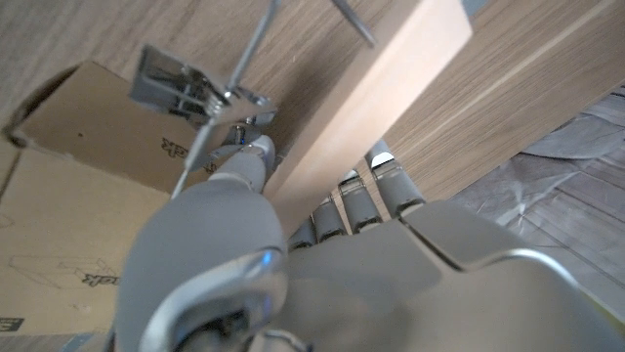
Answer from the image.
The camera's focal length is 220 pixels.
Prompt: Say the depth of the surface at x=437, y=121. I need it in cm. Reply in plain English.
Response: It's roughly 22.7 cm from the lens.

Prompt: distance from the surface at x=437, y=121 to the surface at x=527, y=140 (cm)? Reply in plain English.
Response: roughly 20.3 cm

Prompt: Next, the distance between the surface at x=264, y=66 and the surface at x=101, y=171. I need it in cm. Reply in plain English.
Response: Roughly 10.1 cm in a straight line.

Prompt: Could you estimate how far the surface at x=264, y=66 is from the camera (cm)? Reply in plain English.
Response: It's 14.1 cm away.

Prompt: From the camera, how far is the surface at x=101, y=171 (cm)? Reply in plain English.
Response: About 8.4 cm.

Prompt: How far away does the surface at x=527, y=140 sit from the point where this was shot (cm)? Reply in plain English.
Response: The surface at x=527, y=140 sits about 31.5 cm away.

